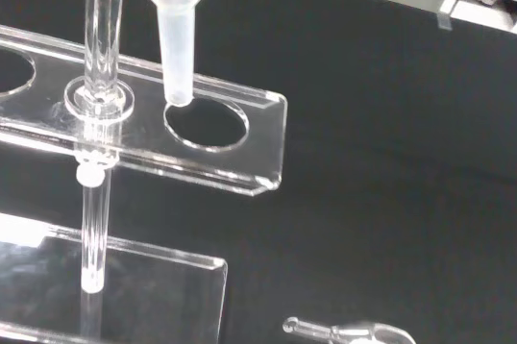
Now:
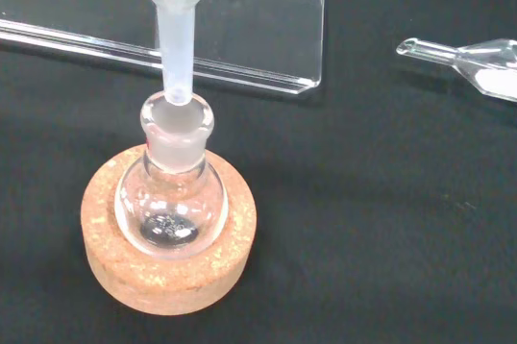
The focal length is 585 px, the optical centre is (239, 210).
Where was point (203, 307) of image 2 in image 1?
out of view
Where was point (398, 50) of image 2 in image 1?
[284, 326]
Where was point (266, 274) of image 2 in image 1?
out of view
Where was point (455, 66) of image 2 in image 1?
[330, 342]
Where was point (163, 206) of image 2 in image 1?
out of view
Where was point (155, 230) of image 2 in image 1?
out of view
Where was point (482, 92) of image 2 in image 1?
out of view
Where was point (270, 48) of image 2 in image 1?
[176, 325]
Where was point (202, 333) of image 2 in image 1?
out of view
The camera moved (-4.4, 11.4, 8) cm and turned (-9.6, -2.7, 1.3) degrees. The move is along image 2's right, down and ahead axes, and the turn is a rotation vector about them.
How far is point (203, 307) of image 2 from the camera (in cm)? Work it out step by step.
Same point in image 1: out of view, so can't triangulate
Estimated depth ≈ 27.3 cm
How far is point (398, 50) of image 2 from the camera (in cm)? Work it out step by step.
Same point in image 1: (284, 326)
Lens distortion: small
Corrected for the turn = (284, 326) rotated by (9.6, 2.7, -1.3) degrees = (312, 225)
Disparity in y = 225 - 50 = 175 px
Pixels from centre = 225 - 210 = 15 px
Depth = (focal length · move down - pixels from centre · move ahead) / disparity = (585 · 11.4 - 15 · 8) / 175 = (6669 - 120) / 175 = 6549 / 175 = 37.4 cm
